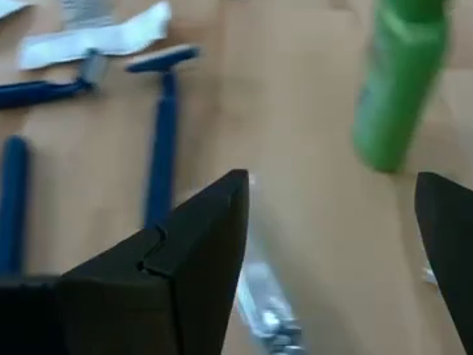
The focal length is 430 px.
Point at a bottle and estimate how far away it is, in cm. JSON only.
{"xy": [398, 60], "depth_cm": 15.4}
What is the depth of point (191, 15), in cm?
27.5
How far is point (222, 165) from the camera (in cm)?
20.1
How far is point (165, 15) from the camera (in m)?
0.25
